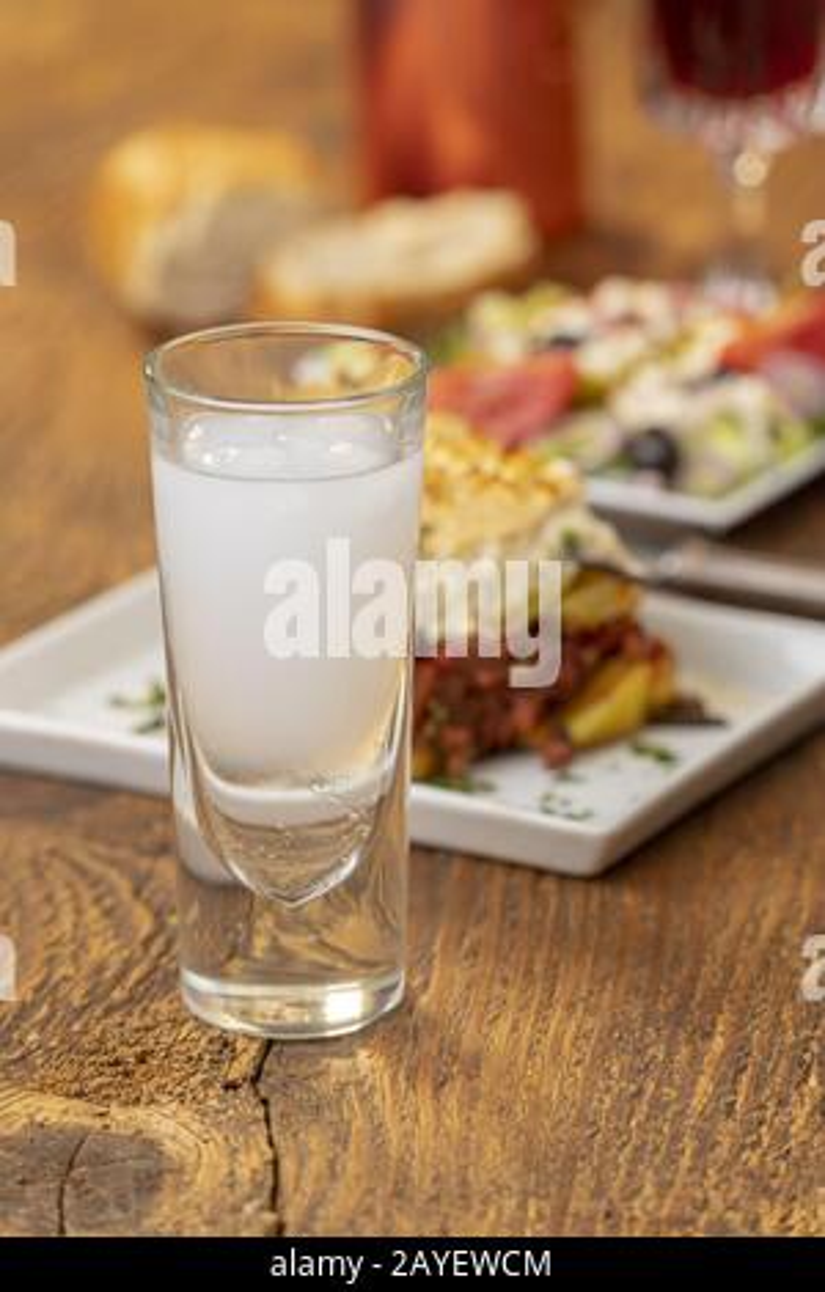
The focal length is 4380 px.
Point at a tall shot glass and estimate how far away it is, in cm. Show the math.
Location: (290, 666)
Edges: (284, 325), (295, 1034)
Apparent span = sqrt((295 - 284)^2 + (1034 - 325)^2) = 709 px
Actual span: about 11.9 cm
Depth = focal length * actual span / apparent span = 4380 * 11.9 / 709 = 73.5 cm
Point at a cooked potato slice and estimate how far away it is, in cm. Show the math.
Location: (609, 705)
Edges: (573, 740), (650, 663)
Apparent span = sqrt((650 - 573)^2 + (740 - 663)^2) = 109 px
Actual span: about 2.1 cm
Depth = focal length * actual span / apparent span = 4380 * 2.1 / 109 = 84.4 cm
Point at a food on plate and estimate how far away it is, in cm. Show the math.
Location: (589, 617)
Edges: (463, 419), (551, 765)
Apparent span = sqrt((551 - 463)^2 + (765 - 419)^2) = 357 px
Actual span: about 6.9 cm
Depth = focal length * actual span / apparent span = 4380 * 6.9 / 357 = 84.7 cm
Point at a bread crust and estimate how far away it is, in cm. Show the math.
Location: (400, 262)
Edges: (254, 295), (537, 235)
Apparent span = sqrt((537 - 254)^2 + (295 - 235)^2) = 289 px
Actual span: about 7.6 cm
Depth = focal length * actual span / apparent span = 4380 * 7.6 / 289 = 115.2 cm
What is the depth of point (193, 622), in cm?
73.1
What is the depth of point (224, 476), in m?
0.718
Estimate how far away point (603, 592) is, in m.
0.857
